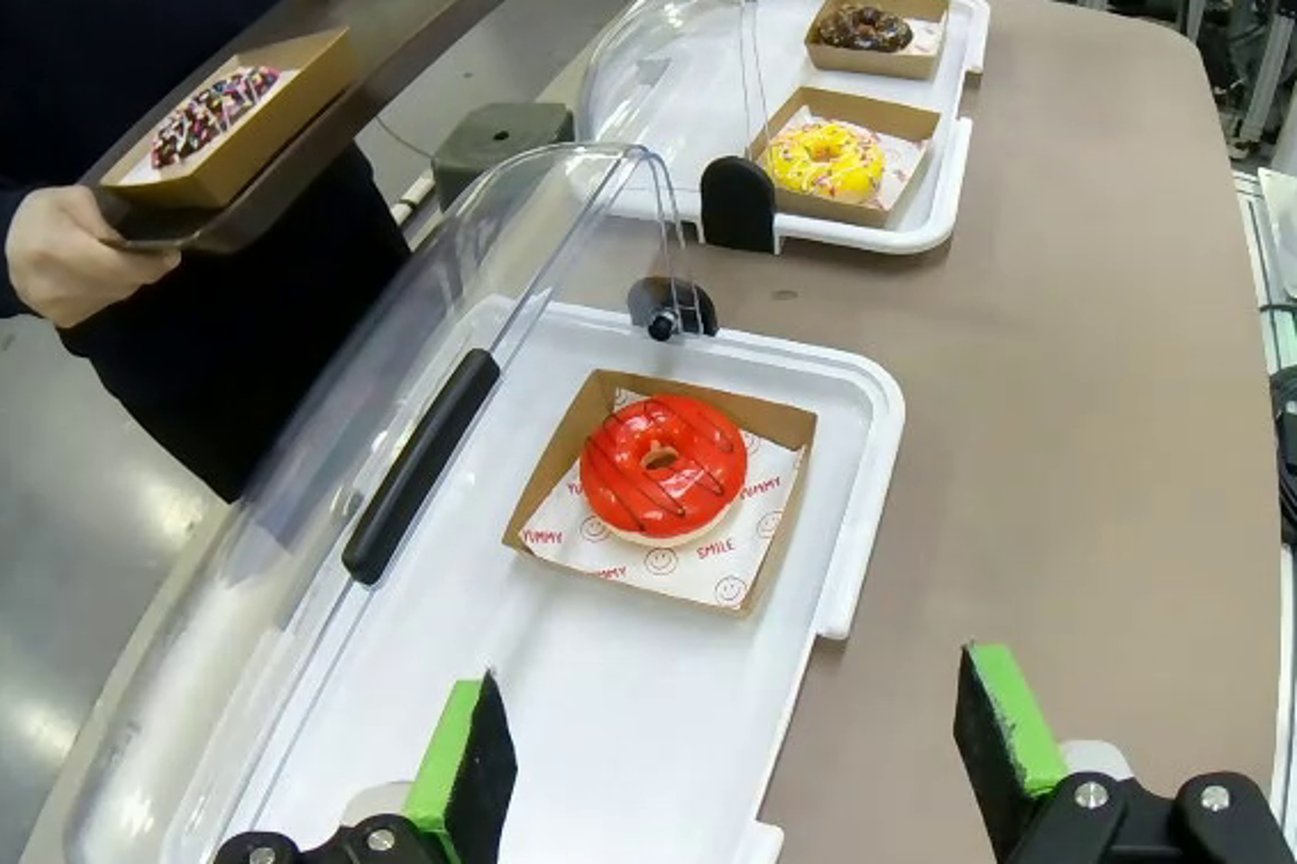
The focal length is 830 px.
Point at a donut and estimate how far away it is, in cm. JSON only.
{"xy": [663, 466], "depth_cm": 45.5}
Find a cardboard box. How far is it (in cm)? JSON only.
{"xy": [324, 60], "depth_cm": 36.6}
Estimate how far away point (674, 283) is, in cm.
48.7
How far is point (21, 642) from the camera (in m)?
1.430
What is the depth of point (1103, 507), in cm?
45.3
